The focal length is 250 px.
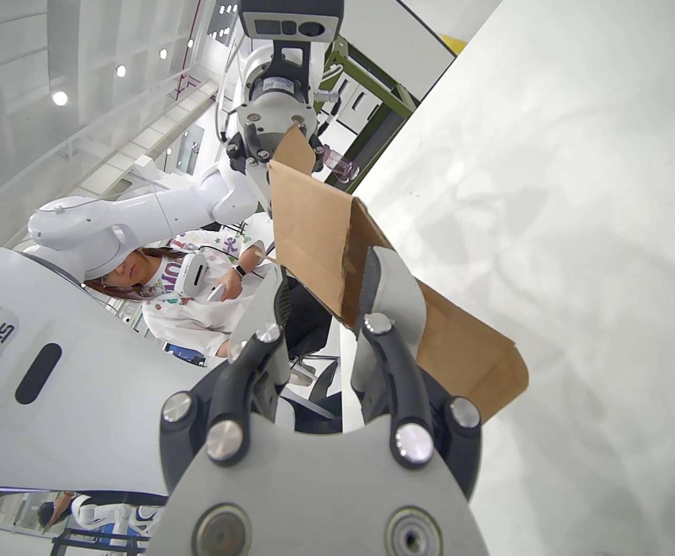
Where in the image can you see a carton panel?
(310, 231)

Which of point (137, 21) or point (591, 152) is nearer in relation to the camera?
point (591, 152)

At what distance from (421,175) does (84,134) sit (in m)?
6.093

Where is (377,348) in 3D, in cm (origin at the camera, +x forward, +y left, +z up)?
(7.8, -1.3, -2.7)

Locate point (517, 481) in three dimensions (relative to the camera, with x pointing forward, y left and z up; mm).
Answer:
(181, -148, -180)

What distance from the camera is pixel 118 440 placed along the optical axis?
30.2 cm

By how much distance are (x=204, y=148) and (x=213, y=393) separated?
6.631 m

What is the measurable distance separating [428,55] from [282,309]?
1.539 meters

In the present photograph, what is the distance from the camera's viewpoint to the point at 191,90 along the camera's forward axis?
18.080ft

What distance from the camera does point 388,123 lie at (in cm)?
99.0

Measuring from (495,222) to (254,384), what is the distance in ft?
0.999

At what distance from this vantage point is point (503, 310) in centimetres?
24.3

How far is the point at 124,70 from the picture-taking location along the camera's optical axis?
4127 millimetres

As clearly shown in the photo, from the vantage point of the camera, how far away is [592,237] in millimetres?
195

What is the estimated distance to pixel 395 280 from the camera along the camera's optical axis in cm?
9.3

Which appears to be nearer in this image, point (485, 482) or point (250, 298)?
point (485, 482)

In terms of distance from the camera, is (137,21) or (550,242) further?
(137,21)

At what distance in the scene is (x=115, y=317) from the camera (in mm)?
365
